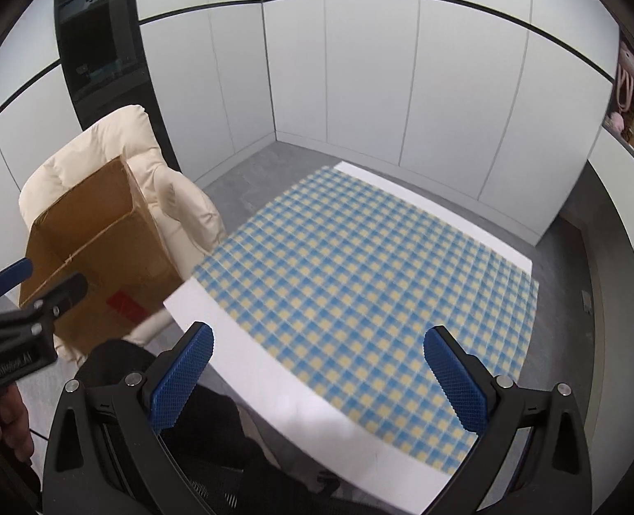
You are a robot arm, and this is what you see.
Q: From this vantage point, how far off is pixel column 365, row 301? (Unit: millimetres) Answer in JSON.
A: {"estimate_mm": 391}
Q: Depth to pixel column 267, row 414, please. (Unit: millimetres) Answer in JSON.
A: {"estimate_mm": 290}
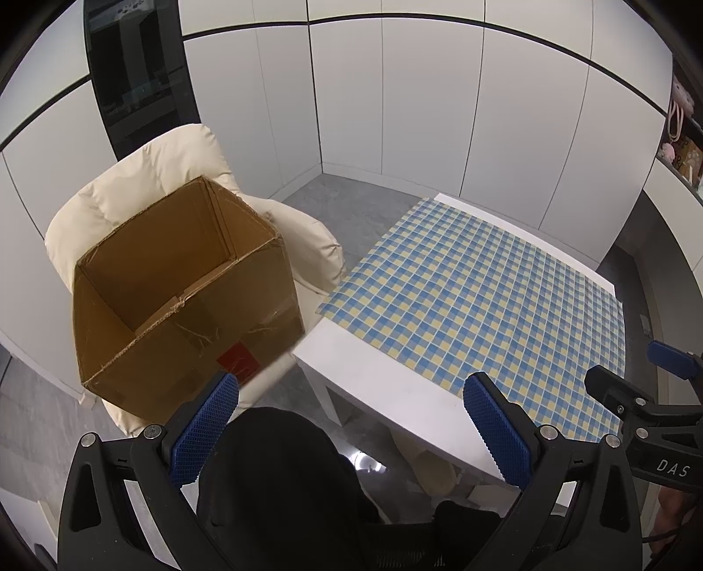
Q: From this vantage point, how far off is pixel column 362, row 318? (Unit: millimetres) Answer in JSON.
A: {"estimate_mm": 419}
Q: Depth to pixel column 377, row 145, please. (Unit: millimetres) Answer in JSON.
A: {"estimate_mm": 1321}
